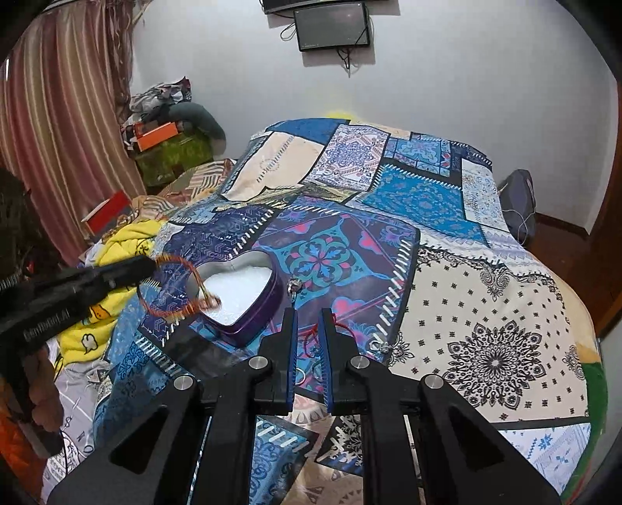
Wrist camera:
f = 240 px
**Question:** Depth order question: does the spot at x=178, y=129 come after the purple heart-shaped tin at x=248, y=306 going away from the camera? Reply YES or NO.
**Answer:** YES

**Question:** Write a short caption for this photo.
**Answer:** Gripper over a patchwork-patterned bed

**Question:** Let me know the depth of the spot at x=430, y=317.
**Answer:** That's 214 mm.

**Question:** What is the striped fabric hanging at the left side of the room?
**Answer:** It is a curtain.

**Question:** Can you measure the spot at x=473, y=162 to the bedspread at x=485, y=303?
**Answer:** Just about 542 mm.

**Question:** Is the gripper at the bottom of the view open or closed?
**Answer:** The gripper is open, with a gap between its two black jaws.

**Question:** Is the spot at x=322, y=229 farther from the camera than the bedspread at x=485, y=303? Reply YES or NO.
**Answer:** YES

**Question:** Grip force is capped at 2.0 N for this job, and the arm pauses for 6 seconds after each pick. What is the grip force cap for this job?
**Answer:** The grip force cap is 2.0 N.

